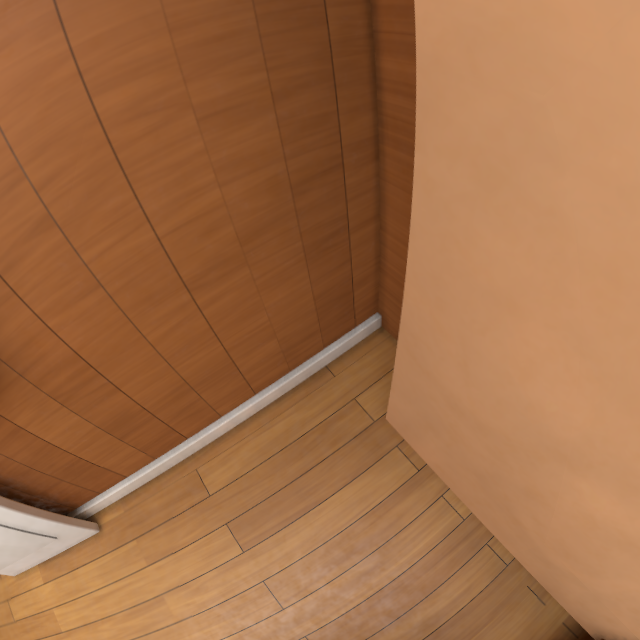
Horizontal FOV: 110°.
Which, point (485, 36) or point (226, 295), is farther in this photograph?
point (226, 295)

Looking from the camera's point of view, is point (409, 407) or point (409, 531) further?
point (409, 531)

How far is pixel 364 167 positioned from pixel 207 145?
496 millimetres

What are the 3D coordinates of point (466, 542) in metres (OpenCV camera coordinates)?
(0.555, 0.843, 0.975)

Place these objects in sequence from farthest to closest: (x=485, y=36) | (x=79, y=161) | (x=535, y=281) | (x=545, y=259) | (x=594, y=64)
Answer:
1. (x=79, y=161)
2. (x=535, y=281)
3. (x=545, y=259)
4. (x=485, y=36)
5. (x=594, y=64)

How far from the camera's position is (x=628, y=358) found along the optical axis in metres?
0.25

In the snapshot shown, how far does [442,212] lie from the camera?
407mm

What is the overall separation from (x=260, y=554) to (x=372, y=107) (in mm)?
1570

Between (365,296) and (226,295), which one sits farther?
(365,296)

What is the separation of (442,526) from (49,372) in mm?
1405

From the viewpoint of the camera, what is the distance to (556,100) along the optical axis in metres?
0.19

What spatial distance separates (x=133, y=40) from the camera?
0.38 metres

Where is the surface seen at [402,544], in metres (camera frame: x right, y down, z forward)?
(0.308, 0.838, 1.016)

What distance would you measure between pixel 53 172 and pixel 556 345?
34.40 inches

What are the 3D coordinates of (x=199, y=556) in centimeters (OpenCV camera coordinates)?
(-48.8, 95.9, 104.5)

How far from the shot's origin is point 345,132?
0.81 meters

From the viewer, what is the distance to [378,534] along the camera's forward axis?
105.4cm

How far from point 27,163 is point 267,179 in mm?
562

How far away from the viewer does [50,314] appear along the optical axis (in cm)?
60.8

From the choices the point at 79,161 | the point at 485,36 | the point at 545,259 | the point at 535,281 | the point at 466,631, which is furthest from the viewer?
the point at 466,631

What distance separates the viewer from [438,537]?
100.9cm

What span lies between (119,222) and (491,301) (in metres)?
0.72

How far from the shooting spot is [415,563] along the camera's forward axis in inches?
37.89
